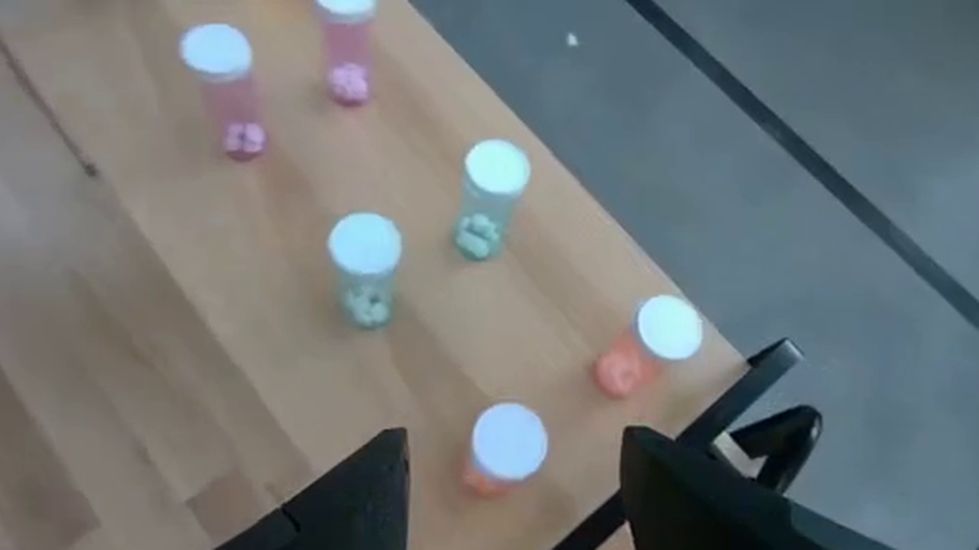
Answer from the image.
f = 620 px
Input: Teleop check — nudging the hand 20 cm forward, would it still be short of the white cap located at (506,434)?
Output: no
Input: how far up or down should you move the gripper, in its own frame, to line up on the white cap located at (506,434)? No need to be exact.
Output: 5 cm down
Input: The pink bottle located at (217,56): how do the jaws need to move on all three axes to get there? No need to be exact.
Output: 12 cm left, 8 cm up, 19 cm forward
